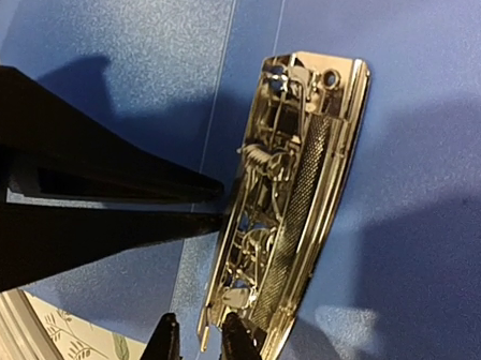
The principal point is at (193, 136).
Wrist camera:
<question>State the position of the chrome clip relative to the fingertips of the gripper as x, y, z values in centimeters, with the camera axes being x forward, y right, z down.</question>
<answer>(0.8, 3.2, -6.3)</answer>
